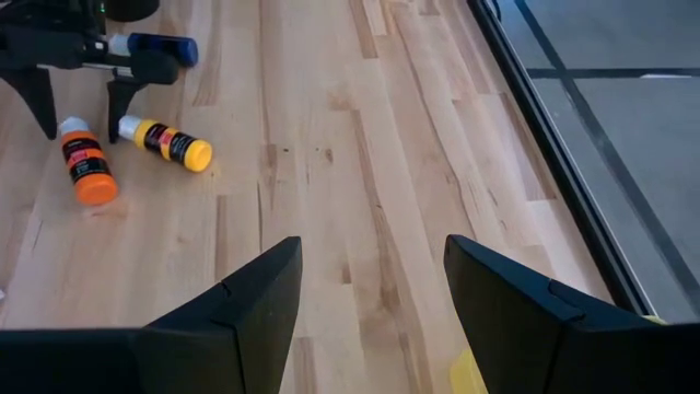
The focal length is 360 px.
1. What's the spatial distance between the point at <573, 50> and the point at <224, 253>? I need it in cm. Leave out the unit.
235.9
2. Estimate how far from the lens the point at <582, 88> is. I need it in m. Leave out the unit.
1.882
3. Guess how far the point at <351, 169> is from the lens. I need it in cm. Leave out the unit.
42.0
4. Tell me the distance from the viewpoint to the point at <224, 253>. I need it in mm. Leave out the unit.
355
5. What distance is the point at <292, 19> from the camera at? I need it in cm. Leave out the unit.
54.1
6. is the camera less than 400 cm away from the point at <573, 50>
yes
